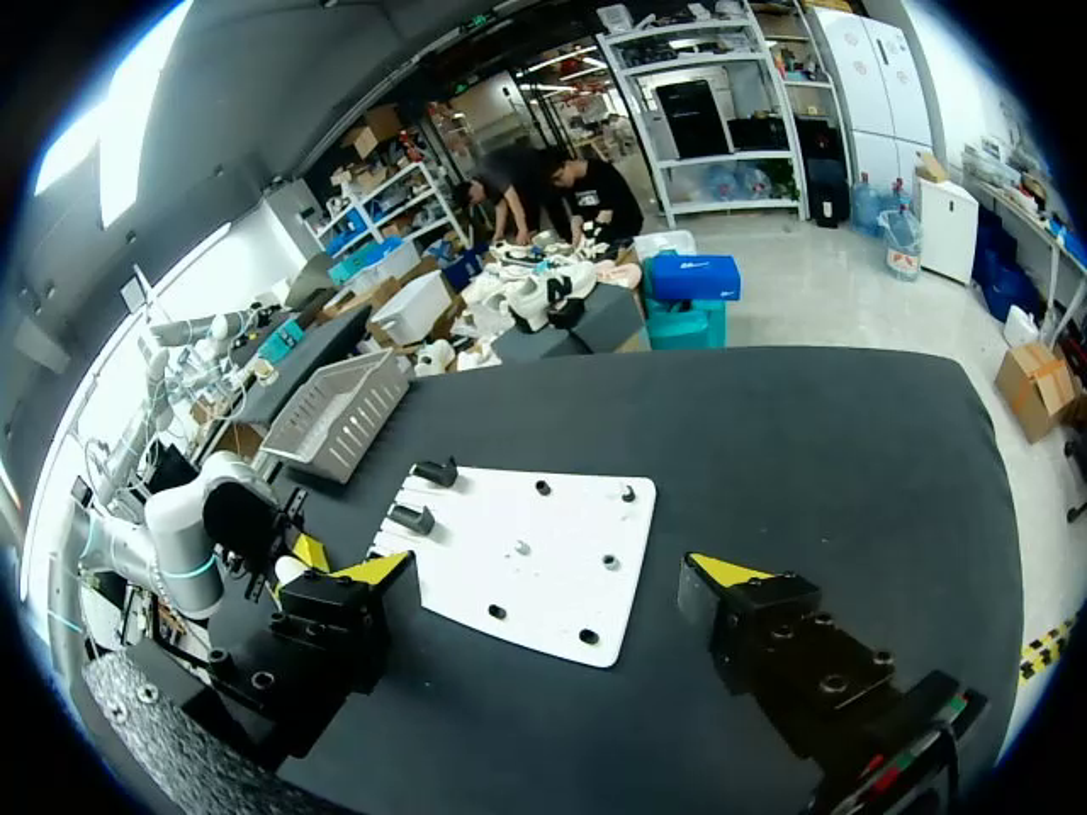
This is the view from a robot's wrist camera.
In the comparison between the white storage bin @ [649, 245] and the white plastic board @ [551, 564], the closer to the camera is the white plastic board.
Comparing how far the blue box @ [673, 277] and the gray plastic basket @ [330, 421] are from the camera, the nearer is the gray plastic basket.
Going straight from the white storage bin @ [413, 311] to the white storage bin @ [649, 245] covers 120.3 cm.
